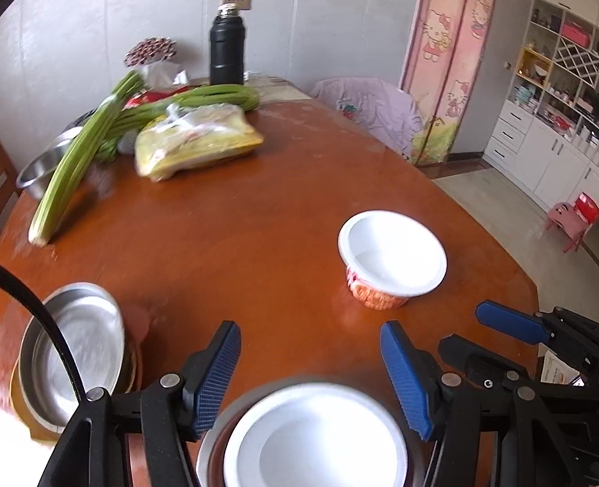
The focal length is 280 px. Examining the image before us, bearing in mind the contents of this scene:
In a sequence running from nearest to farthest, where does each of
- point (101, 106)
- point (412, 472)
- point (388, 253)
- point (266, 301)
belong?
point (412, 472) → point (266, 301) → point (388, 253) → point (101, 106)

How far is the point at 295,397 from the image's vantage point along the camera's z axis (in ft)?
0.488

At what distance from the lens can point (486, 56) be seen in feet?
4.800

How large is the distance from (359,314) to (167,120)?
1.432 ft

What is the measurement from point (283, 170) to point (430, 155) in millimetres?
2082

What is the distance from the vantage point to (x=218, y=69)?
2.006 ft

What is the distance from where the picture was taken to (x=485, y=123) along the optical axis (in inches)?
82.91

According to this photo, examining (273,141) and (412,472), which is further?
(273,141)

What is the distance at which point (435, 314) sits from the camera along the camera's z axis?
0.858 feet

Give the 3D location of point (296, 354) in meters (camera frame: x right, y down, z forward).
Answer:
(-0.004, 0.097, 0.226)

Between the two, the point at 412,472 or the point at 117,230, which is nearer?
the point at 412,472

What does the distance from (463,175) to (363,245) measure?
97.58 inches

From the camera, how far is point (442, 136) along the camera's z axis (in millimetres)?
1941

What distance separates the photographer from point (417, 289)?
219 mm

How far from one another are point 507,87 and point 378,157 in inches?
107.32

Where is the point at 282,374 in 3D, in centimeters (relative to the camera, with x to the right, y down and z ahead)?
(-1.5, 11.0, 21.2)

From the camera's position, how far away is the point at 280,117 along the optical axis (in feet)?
2.001

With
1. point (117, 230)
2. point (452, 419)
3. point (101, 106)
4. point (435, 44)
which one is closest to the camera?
point (452, 419)

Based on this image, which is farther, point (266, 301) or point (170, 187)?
point (170, 187)

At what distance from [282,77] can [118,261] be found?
1159 mm

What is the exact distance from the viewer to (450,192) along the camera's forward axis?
1.910 metres

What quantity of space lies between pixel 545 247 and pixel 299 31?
2389 millimetres

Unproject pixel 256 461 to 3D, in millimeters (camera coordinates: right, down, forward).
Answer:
(-28, 132, 127)
